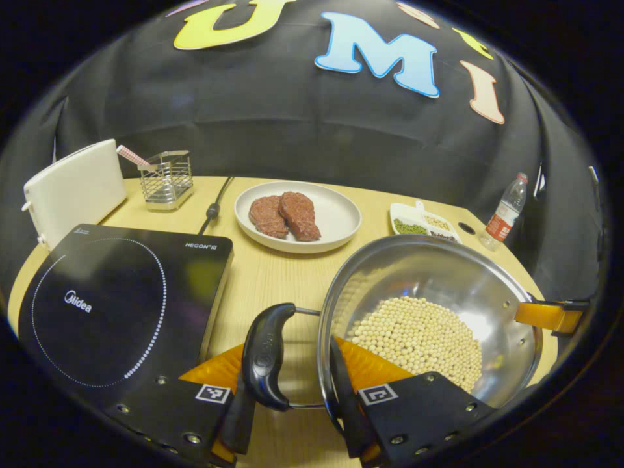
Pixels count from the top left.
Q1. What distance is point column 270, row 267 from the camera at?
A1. 10.1 inches.

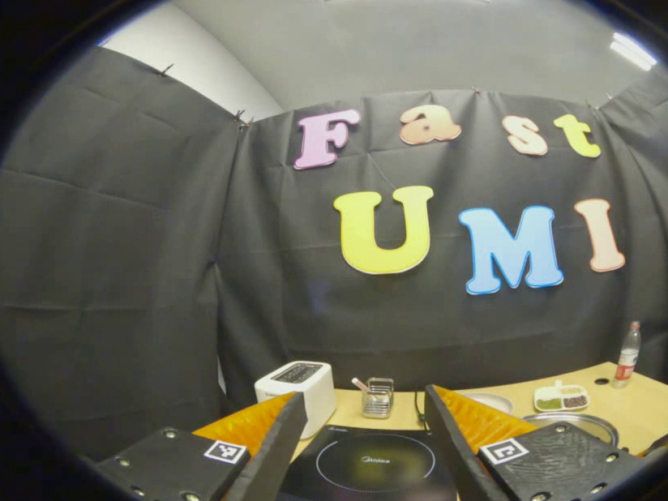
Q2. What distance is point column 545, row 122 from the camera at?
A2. 30.1 inches.

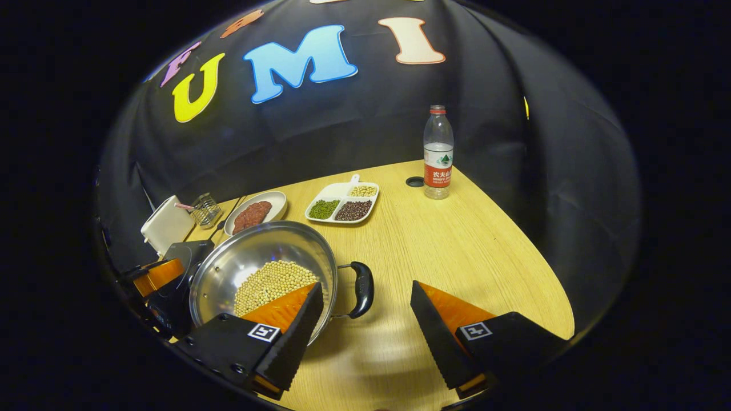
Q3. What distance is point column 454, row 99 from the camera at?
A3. 18.0 inches.

